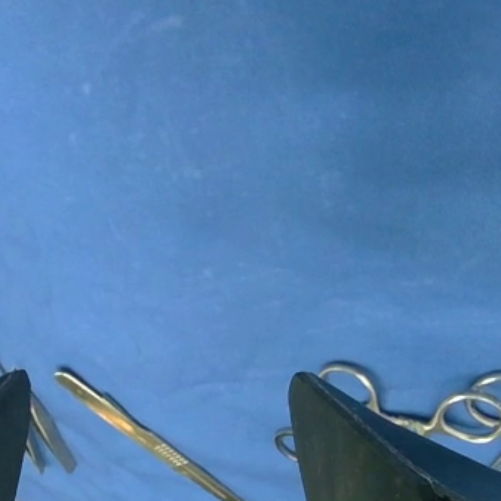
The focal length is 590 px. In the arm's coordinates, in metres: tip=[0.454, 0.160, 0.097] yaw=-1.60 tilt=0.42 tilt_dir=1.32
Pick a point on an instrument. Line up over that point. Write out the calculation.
Instrument: pixel (95, 399)
Spot straight below the gripper: (251, 207)
Gap right in the picture ≈ -0.075 m
Gap up in the picture ≈ -0.151 m
Picture right, in the arm's axes = (cos(yaw), sin(yaw)) = (cos(-1.60), sin(-1.60)) = (-0.029, -1.000)
Picture up, in the arm's axes = (-sin(yaw), cos(yaw)) = (1.000, -0.029)
Move = gap right * picture right + gap up * picture up = -0.075 * (-0.029, -1.000) + (-0.151) * (1.000, -0.029) = (-0.149, 0.079) m
Goal = tip + move = (0.454, 0.160) + (-0.149, 0.079) = (0.305, 0.239) m
Distance to move = sqrt((-0.149)^2 + 0.079^2) = 0.169 m
Lined up to begin with (within 0.02 m)? 0.169 >= 0.02, so no
